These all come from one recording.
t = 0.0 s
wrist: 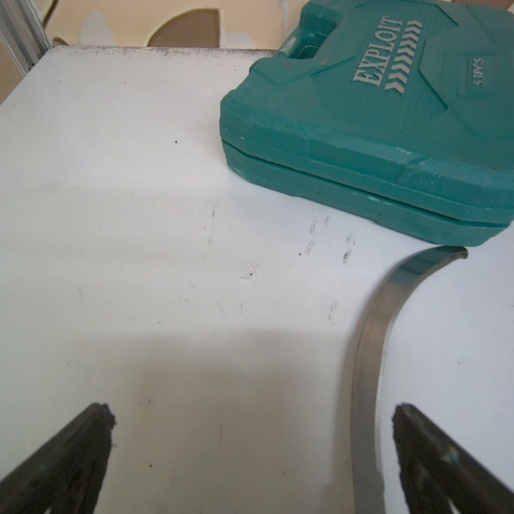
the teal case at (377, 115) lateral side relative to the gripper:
right
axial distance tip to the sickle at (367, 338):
2.4 inches
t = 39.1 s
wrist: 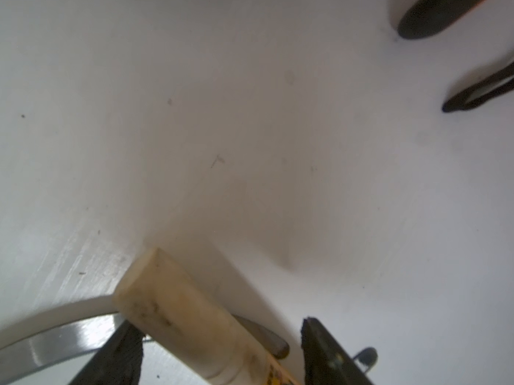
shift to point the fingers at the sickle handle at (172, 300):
0.6 inches to the left; 0.9 inches up
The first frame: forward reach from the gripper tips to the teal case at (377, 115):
5.1 inches
